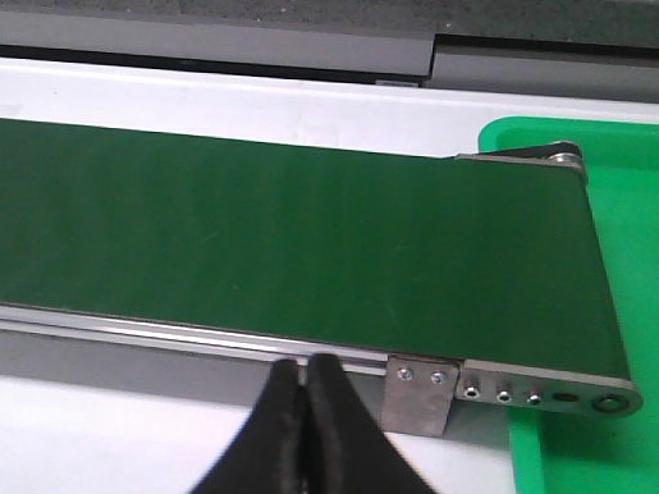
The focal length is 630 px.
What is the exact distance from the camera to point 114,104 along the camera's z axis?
543 millimetres

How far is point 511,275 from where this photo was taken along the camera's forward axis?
330 millimetres

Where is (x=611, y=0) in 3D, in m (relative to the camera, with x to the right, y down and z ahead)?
(0.214, -0.188, 0.489)

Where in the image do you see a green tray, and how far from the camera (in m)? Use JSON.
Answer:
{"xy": [641, 326], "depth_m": 0.394}

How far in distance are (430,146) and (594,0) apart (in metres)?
0.162

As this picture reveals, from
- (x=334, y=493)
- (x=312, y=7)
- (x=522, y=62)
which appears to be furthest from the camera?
(x=522, y=62)

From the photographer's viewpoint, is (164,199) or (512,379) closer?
(512,379)

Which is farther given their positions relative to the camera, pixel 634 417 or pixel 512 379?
pixel 634 417

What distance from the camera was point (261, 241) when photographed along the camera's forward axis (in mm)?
343

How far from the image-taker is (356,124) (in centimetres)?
53.1

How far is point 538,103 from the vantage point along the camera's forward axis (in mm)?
556

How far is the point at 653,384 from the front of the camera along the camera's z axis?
1.201 ft

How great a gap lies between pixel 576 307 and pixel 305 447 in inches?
10.21

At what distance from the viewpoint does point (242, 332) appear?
0.989ft

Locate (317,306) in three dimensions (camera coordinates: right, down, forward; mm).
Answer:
(-6, 30, 313)

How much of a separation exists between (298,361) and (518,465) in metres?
0.115

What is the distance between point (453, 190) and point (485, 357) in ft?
0.382

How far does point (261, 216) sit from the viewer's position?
356 mm
